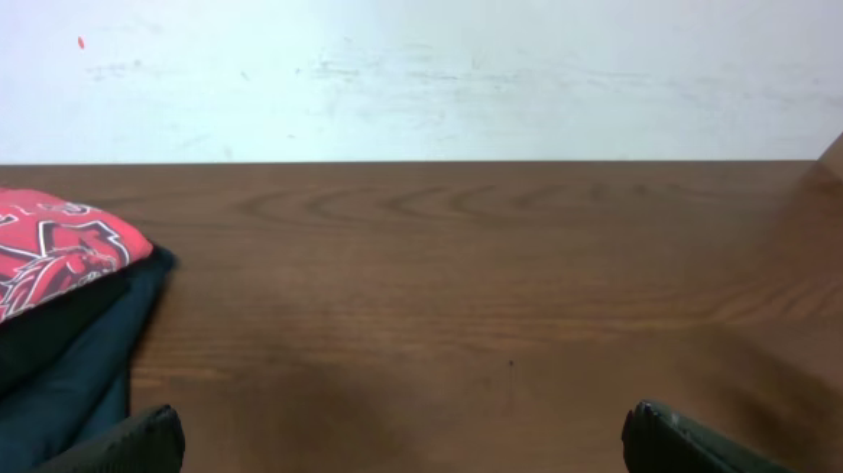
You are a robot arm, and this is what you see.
remaining stroke from the jaw tips to the cloth seen at (15, 349) (cm):
21.2
the fabric seen at (31, 245) left/right of gripper:
left
the cloth seen at (15, 349) sideways distance from gripper (cm):
left by 29.2
TCP to the fabric seen at (31, 245) along tool axis (cm):
26.3
